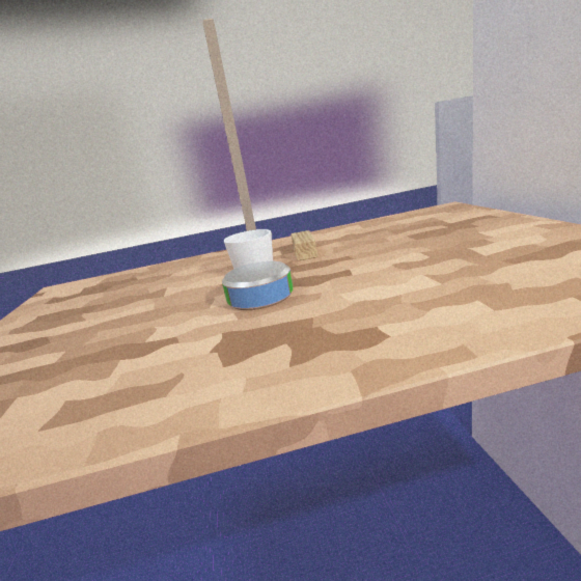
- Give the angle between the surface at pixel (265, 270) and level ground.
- 0 degrees
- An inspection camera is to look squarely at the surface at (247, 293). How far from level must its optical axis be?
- 0 degrees
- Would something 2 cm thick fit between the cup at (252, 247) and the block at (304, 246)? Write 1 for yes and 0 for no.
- 1
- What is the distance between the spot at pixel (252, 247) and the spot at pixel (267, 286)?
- 12 cm
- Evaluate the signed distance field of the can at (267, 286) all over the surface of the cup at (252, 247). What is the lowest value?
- 4 cm
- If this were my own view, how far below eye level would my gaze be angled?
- 21 degrees
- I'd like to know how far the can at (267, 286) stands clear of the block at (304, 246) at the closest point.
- 10 cm
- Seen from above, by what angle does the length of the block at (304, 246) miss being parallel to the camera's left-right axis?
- 86 degrees
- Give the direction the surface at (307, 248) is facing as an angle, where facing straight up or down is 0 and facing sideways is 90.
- 90 degrees
